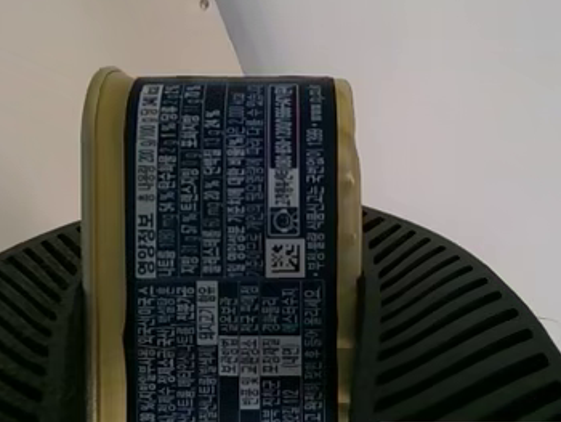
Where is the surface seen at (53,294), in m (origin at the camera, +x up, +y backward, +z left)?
(-0.014, -0.104, 0.038)

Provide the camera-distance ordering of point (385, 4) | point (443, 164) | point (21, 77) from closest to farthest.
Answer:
point (21, 77)
point (385, 4)
point (443, 164)

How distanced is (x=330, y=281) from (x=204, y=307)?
0.021 metres

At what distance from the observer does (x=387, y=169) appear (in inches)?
34.98

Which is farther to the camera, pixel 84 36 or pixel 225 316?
pixel 84 36

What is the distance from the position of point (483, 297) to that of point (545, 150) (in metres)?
0.676

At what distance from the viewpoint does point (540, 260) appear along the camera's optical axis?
0.893m

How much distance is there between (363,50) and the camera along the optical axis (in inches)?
29.25

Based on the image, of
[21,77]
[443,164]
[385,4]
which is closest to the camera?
[21,77]

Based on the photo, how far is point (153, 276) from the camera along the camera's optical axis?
0.340 feet

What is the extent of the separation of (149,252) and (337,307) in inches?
1.27

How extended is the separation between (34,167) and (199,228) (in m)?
0.547

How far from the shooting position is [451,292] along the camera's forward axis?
0.335 feet

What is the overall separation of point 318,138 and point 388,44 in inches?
25.40

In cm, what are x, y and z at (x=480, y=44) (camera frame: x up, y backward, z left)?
(17.4, -65.2, -20.9)

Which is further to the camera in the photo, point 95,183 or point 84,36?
point 84,36

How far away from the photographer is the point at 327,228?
0.104m

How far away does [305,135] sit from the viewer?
105 millimetres

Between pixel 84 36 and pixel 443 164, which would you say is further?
pixel 443 164

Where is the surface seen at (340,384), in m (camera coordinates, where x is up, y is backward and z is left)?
(-0.029, -0.104, -0.010)

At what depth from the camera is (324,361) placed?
104mm

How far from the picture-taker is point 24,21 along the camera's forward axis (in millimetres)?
538

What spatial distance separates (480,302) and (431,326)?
1.1 centimetres
